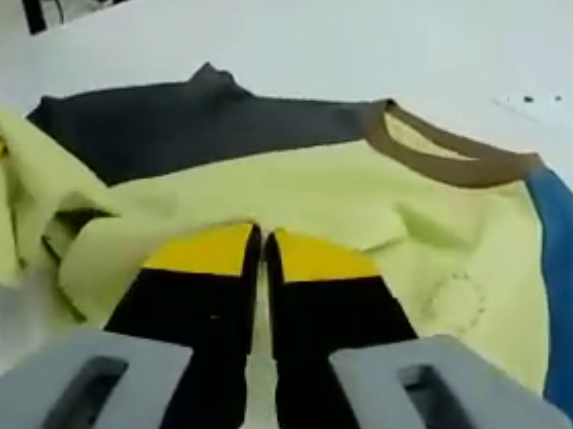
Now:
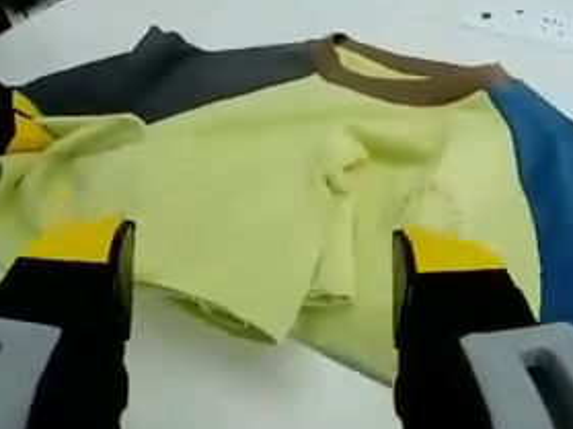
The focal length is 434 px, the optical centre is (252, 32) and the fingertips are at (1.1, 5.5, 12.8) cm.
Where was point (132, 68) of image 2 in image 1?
[184, 103]
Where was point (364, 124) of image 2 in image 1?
[407, 200]
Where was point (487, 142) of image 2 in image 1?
[520, 233]
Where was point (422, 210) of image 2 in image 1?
[450, 296]
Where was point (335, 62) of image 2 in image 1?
[383, 129]
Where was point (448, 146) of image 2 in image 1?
[484, 233]
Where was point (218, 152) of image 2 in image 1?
[266, 207]
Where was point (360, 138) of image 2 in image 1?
[402, 214]
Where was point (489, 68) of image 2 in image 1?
[529, 157]
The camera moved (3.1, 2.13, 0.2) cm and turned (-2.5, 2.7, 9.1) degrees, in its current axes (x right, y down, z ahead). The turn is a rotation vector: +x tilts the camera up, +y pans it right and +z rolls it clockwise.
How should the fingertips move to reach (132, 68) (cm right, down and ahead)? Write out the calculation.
Same point in image 1: (184, 103)
Lens distortion: too large to triangulate
Depth ~ 31.6 cm
Right of the camera ~ -9.0 cm
Down from the camera ~ 2.7 cm
From the fingertips = (right, down, depth) - fingertips = (-9.0, 2.7, 31.6) - (1.1, 5.5, 12.8) = (-10.1, -2.8, 18.8) cm
Would closing now pinch that exact spot? no
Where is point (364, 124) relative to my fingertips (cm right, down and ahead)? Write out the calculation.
Same point in image 1: (407, 200)
Lens distortion: too large to triangulate
Depth ~ 23.1 cm
Right of the camera ~ 6.2 cm
Down from the camera ~ 5.1 cm
From the fingertips = (right, down, depth) - fingertips = (6.2, 5.1, 23.1) - (1.1, 5.5, 12.8) = (5.1, -0.4, 10.3) cm
Would closing now pinch that exact spot? no
